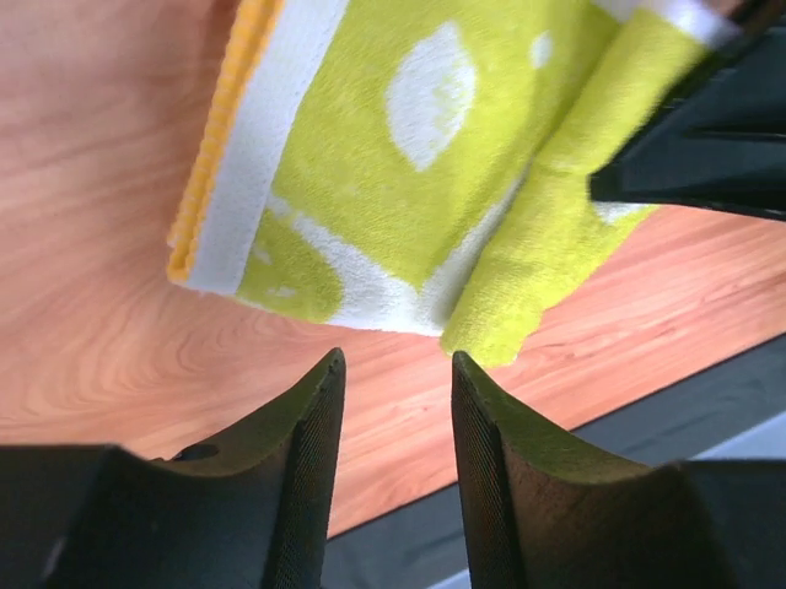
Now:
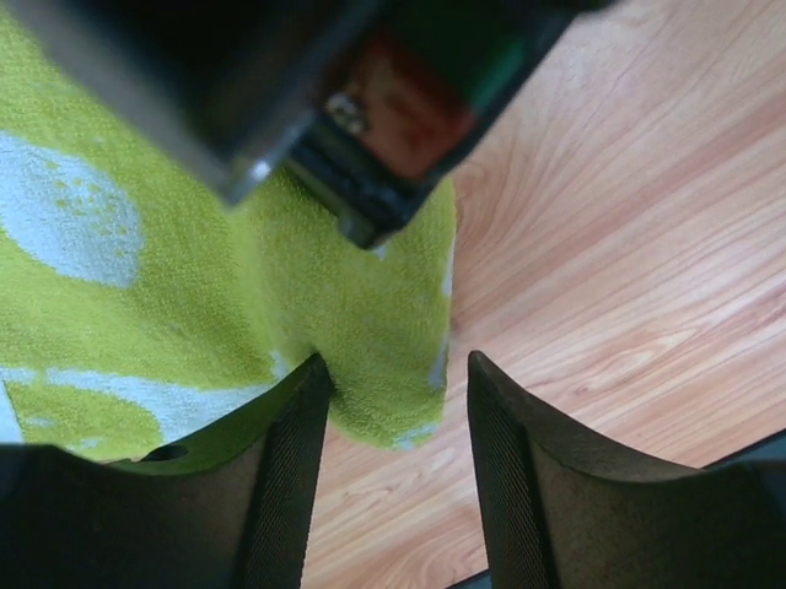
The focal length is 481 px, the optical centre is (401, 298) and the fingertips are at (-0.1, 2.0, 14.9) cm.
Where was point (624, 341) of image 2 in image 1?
[606, 328]
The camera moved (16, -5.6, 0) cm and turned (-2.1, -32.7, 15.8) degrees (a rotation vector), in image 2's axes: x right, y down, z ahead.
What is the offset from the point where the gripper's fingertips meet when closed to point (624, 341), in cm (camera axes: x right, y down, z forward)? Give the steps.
Same point in image 1: (606, 328)
Lens distortion: small
Corrected for the turn = (606, 328) rotated by (2.1, 32.7, -15.8) degrees = (1102, 175)
Parallax in x = 1102 - 624 = 478 px
Pixels from centre = 1102 - 401 = 701 px
Depth = (focal length * move right - pixels from centre * move ahead) / parallax = (481 * 16 - 701 * 0) / 478 = (7696 - 0) / 478 = 7696 / 478 = 16.1 cm
Right of the camera = (x - centre x) * depth / focal length = (624 - 401) * 16.1 / 481 = 7.5 cm
Down from the camera = (y - centre y) * depth / focal length = (341 - 298) * 16.1 / 481 = 1.4 cm
From the fingertips = (right, down, depth) - fingertips = (7.5, 1.4, 16.1) - (-0.1, 2.0, 14.9) = (7.6, -0.6, 1.2) cm
Is that point where the fingertips would close? no
